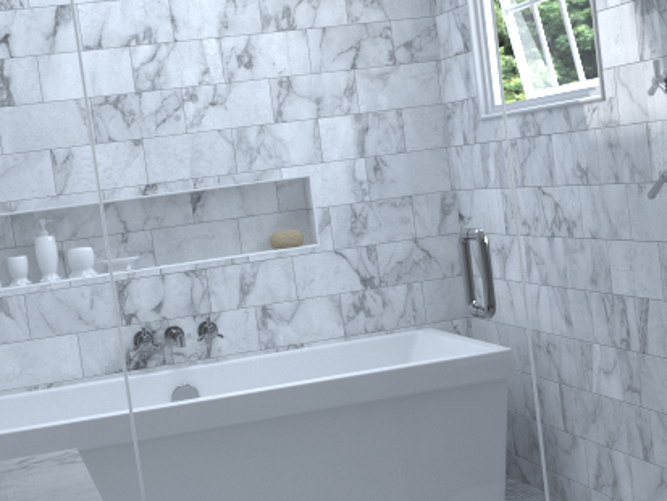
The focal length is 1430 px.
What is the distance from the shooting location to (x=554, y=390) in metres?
6.36

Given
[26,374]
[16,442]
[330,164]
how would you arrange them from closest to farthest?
[16,442], [26,374], [330,164]

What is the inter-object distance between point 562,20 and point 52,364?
2.94 meters

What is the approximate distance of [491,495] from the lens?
6.07 metres

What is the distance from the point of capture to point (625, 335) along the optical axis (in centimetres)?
603

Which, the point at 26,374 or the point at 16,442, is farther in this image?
the point at 26,374

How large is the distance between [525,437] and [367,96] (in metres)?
1.92

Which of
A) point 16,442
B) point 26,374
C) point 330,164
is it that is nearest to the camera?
point 16,442

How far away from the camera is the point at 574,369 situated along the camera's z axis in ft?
20.5

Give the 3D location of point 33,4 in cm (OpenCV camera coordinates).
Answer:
(-149, -122, 723)

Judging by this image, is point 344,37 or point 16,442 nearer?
point 16,442

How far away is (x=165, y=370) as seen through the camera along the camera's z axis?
656cm

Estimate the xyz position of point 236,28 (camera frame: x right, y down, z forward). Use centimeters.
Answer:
(-49, -111, 728)

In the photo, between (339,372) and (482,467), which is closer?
(482,467)

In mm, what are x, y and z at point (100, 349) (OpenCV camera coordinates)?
(-1069, 458, 6601)

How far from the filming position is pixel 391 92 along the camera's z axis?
7306 mm

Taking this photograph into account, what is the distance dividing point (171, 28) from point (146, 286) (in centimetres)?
138

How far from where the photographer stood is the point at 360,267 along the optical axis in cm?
691

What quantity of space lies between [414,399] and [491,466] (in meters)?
0.45

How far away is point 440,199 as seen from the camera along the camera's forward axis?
23.5 feet

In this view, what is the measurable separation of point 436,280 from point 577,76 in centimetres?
119

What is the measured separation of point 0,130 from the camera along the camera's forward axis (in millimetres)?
6972

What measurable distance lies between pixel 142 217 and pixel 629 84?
237cm
